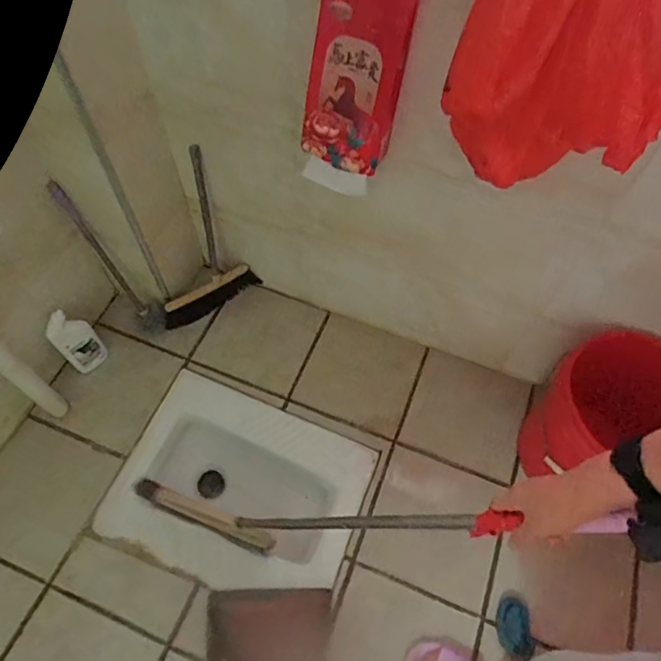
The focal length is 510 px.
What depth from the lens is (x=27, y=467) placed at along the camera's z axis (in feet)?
3.979

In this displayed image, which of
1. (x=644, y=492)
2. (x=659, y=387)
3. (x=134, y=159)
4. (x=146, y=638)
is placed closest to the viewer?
(x=644, y=492)

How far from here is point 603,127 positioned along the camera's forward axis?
0.725m

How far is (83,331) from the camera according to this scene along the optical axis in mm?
1308

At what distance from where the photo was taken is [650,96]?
67.0cm

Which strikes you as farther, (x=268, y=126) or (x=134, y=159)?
(x=134, y=159)

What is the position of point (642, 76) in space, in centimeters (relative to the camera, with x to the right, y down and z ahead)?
(39.4, -32.1, 63.9)

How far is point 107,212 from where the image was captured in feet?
3.991

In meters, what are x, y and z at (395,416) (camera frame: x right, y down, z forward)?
(0.184, 0.243, 1.436)

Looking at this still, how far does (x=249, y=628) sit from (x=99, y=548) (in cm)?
39.1

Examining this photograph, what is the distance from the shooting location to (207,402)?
137.2 cm

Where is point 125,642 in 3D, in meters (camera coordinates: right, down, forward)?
(-0.441, 0.672, 1.090)

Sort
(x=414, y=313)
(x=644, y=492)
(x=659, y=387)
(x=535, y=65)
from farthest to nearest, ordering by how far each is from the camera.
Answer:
(x=414, y=313), (x=659, y=387), (x=535, y=65), (x=644, y=492)

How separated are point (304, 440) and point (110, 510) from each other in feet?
1.626

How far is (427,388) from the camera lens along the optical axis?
1.451m

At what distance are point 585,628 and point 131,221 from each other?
52.53 inches

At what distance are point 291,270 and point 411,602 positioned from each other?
34.92 inches

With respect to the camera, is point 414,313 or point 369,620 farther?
point 414,313

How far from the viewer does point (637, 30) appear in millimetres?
630

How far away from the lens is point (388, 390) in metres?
1.451

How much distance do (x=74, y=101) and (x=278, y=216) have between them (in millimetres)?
510

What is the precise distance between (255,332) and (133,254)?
397 mm

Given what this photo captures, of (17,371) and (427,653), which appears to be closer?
(427,653)
